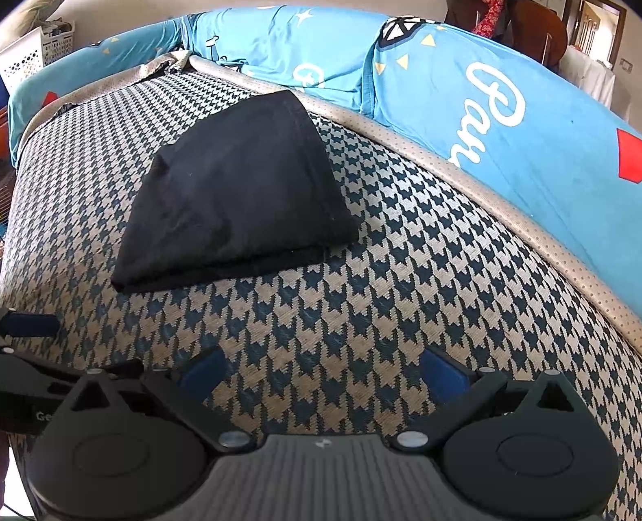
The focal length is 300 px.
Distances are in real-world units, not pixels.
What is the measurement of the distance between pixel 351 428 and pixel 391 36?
1.473ft

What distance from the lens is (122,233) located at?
260 mm

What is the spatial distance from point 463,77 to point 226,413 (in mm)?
403

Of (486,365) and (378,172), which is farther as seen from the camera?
(378,172)

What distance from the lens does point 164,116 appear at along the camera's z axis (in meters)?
0.447

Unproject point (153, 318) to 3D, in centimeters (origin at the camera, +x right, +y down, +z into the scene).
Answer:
(-12.6, 4.2, 20.0)

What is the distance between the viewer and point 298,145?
0.267 metres

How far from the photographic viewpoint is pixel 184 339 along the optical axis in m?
0.192

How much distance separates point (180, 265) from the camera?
0.209 metres

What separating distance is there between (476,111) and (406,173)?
0.119m

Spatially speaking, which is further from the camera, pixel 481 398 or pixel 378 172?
pixel 378 172

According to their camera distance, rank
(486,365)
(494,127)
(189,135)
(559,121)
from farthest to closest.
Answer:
(189,135)
(494,127)
(559,121)
(486,365)

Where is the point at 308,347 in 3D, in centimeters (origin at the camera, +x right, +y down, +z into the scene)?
(-0.8, 5.7, 19.3)

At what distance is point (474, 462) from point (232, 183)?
0.865 ft

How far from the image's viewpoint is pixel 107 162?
1.160 feet

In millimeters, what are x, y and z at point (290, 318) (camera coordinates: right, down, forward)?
(-21, 40, 207)

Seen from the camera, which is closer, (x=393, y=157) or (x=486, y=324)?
(x=486, y=324)

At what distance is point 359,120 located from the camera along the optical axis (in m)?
0.382

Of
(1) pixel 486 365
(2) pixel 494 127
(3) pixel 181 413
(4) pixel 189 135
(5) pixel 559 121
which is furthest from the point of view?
(4) pixel 189 135

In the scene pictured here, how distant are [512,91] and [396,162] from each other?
16.9cm

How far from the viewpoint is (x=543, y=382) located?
67 mm

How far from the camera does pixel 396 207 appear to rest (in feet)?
0.910

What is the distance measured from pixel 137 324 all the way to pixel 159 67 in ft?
2.593
